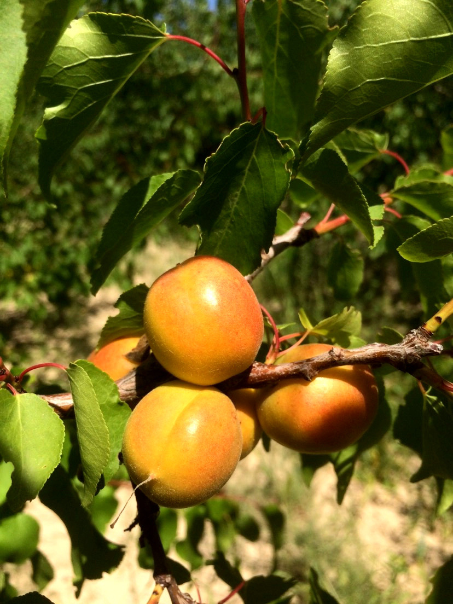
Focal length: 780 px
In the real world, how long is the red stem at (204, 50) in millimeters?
Maybe 32 millimetres.

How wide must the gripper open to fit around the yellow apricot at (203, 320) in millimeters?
Probably around 45 millimetres.

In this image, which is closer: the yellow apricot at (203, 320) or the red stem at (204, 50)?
The yellow apricot is nearer the lens.

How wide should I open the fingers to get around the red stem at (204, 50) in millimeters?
Around 2 millimetres, I'd say.

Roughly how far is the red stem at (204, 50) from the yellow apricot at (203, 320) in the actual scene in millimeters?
Estimated: 122 millimetres.

